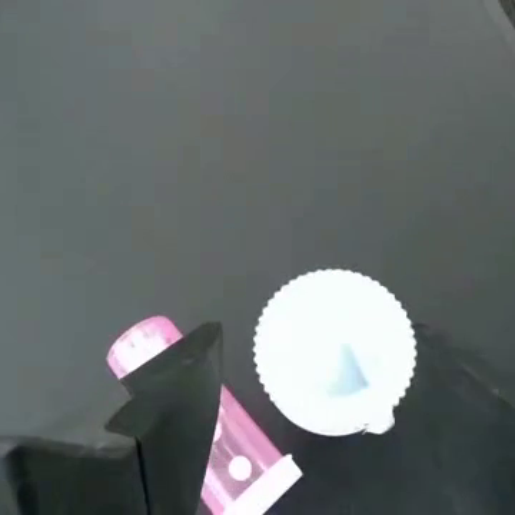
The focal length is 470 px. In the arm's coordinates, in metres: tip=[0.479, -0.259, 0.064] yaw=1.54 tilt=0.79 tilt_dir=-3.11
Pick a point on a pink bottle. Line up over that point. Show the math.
Pink bottle: at (251, 474)
Spot straight below the gripper: (315, 342)
Offset right in the picture ~ -0.017 m
Offset up in the picture ~ -0.029 m
Picture right, in the arm's axes = (cos(yaw), sin(yaw)) = (cos(1.54), sin(1.54)) = (0.031, 1.000)
Picture up, in the arm's axes = (-sin(yaw), cos(yaw)) = (-1.000, 0.031)
Move = offset right * picture right + offset up * picture up = -0.017 * (0.031, 1.000) + (-0.029) * (-1.000, 0.031) = (0.028, -0.018) m
Goal = tip + move = (0.479, -0.259) + (0.028, -0.018) = (0.507, -0.277) m
Length of the move = sqrt(0.028**2 + (-0.018)**2) = 0.033 m
Lined up to begin with (within 0.02 m)? 0.033 >= 0.02, so no
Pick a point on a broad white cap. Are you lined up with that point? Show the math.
Broad white cap: at (334, 352)
Spot straight below the gripper: (315, 342)
Offset right in the picture ~ 0.003 m
Offset up in the picture ~ -0.006 m
Picture right, in the arm's axes = (cos(yaw), sin(yaw)) = (cos(1.54), sin(1.54)) = (0.031, 1.000)
Picture up, in the arm's axes = (-sin(yaw), cos(yaw)) = (-1.000, 0.031)
Move = offset right * picture right + offset up * picture up = 0.003 * (0.031, 1.000) + (-0.006) * (-1.000, 0.031) = (0.006, 0.003) m
Goal = tip + move = (0.479, -0.259) + (0.006, 0.003) = (0.485, -0.256) m
Length of the move = sqrt(0.006**2 + 0.003**2) = 0.007 m
Lined up (within 0.02 m)? 0.007 < 0.02, so yes
